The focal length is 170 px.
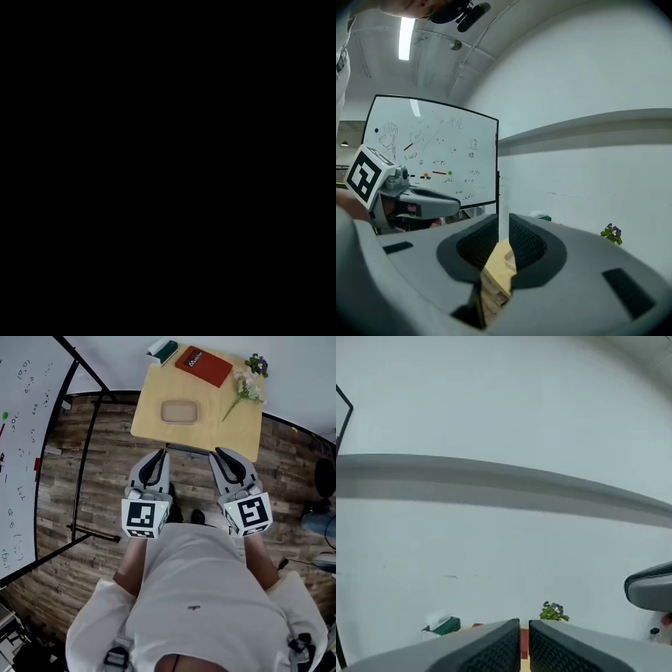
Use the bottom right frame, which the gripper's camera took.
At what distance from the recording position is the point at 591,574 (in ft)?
2.792

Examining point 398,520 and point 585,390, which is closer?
point 398,520

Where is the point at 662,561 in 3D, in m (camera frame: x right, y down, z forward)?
(1.260, 0.414, 1.012)

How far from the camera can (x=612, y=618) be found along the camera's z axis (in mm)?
824

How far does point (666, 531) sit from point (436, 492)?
1698 mm

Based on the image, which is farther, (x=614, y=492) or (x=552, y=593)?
(x=614, y=492)

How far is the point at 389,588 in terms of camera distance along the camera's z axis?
0.639 meters

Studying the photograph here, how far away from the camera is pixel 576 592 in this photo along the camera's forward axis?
0.808 metres

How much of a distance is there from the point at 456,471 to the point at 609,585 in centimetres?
106.3

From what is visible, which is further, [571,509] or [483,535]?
[571,509]

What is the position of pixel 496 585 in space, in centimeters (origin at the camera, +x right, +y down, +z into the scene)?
(-4.2, 37.1, 73.6)

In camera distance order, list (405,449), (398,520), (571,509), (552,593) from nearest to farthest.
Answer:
(405,449) → (398,520) → (552,593) → (571,509)

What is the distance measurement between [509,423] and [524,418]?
0.263ft

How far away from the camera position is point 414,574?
2.221 ft

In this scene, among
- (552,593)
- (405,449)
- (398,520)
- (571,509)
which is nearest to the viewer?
(405,449)

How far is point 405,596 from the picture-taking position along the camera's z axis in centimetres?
64.6

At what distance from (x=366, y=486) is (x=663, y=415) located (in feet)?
7.139

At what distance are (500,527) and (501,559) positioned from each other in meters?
0.150

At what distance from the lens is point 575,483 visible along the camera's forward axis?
2.773ft

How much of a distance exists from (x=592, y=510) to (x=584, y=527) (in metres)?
0.117

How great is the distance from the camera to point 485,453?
69.6cm

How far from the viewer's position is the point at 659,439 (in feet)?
3.433

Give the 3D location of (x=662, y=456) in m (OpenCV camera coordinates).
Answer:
(1.161, -0.412, 1.016)
